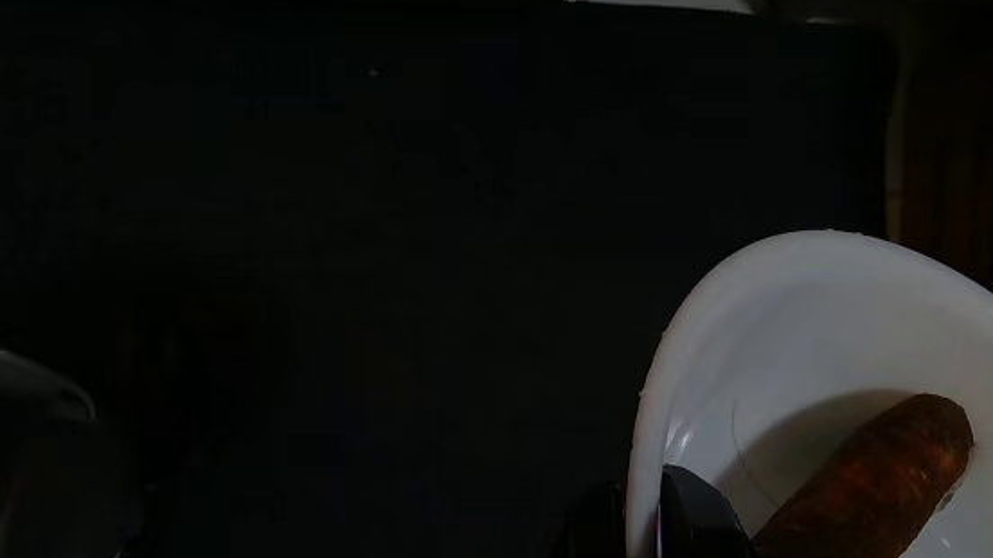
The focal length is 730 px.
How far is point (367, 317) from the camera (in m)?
0.590
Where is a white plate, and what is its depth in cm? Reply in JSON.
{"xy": [934, 540], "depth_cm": 16.9}
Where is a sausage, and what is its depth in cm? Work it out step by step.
Position in the image: (866, 499)
Edge pixels: (828, 460), (910, 540)
Size in pixels = √((910 − 828)² + (540 − 460)²) = 115 px
Physical size ≈ 2.1 cm
Depth = focal length × physical size / size in pixels = 730 × 2.1 / 115 = 13.3 cm
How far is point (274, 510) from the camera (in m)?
0.569
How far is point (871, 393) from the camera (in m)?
0.163
